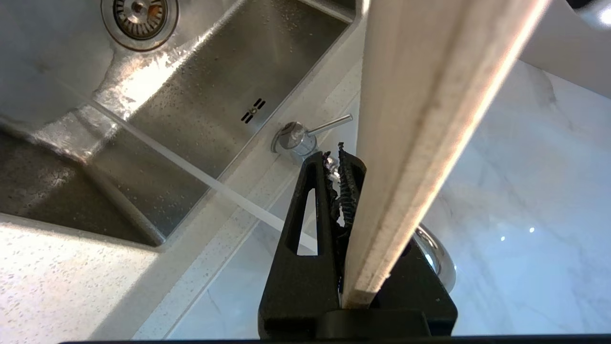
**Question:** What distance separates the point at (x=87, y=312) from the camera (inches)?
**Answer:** 14.4 inches or so.

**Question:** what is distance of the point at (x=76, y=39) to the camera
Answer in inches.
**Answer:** Roughly 15.9 inches.

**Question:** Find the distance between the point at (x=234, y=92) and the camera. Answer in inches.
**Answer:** Somewhere near 20.8 inches.

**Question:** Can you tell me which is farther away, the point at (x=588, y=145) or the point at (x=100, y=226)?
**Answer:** The point at (x=588, y=145) lies farther out.

